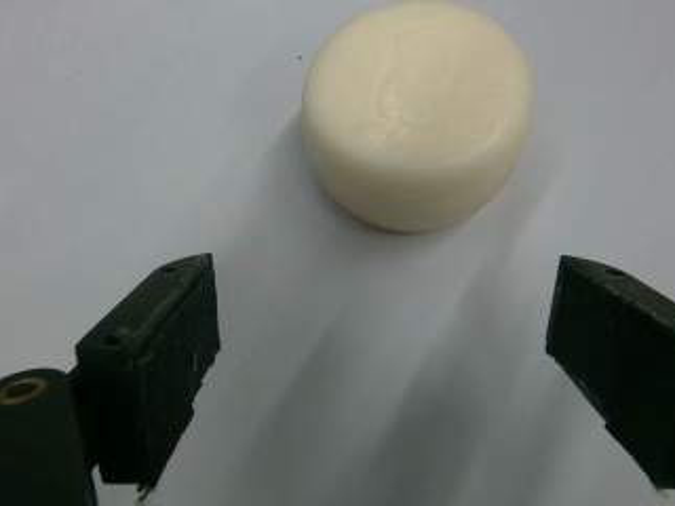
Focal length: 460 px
viewer distance to the point at [509, 416]:
13 cm.
viewer distance to the point at [43, 176]:
17 cm.
viewer distance to the point at [247, 167]:
16 cm.
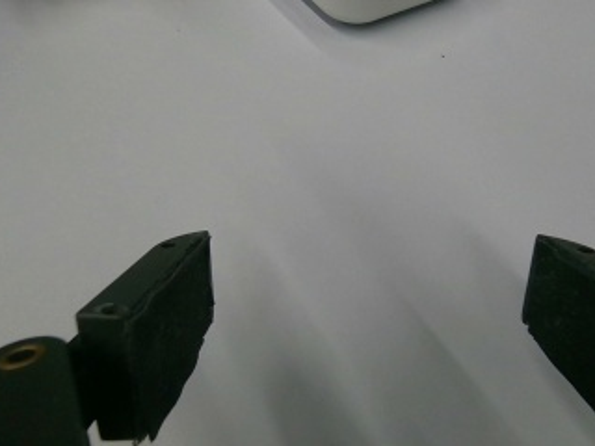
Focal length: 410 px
viewer distance to the point at [553, 331]:
8 cm.
viewer distance to the point at [313, 344]:
13 cm.
viewer distance to the point at [10, 110]:
19 cm.
